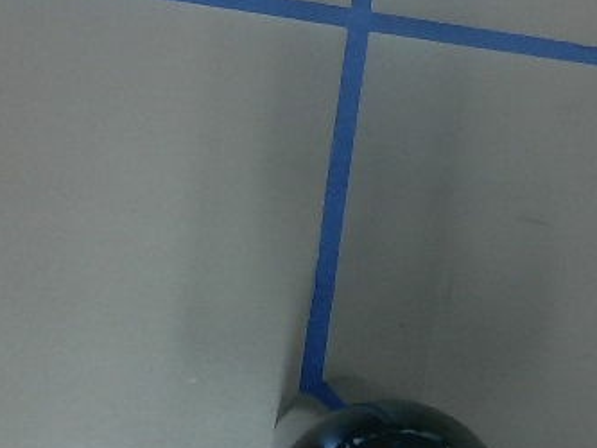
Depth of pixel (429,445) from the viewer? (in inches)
9 in.
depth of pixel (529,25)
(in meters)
0.40 m.
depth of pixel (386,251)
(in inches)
15 in.
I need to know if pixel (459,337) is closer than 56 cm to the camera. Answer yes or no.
Yes.
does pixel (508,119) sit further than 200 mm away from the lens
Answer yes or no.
Yes.
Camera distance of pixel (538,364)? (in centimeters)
39 cm.
